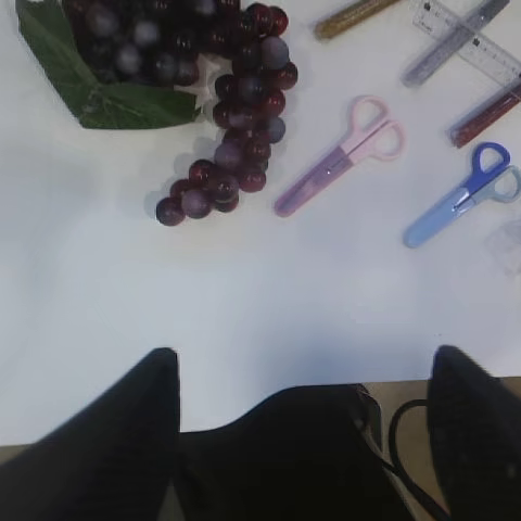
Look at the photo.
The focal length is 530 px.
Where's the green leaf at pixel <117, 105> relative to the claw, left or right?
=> Left.
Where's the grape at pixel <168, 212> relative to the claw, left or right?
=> Left.
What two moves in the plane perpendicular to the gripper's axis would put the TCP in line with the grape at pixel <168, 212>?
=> 8.0 centimetres to the left / 2.6 centimetres down.
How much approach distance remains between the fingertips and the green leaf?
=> Roughly 21.6 centimetres.
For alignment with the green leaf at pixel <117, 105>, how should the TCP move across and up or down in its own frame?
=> 10.6 centimetres to the left / 3.5 centimetres up.
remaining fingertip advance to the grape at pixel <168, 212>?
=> Roughly 20.6 centimetres.
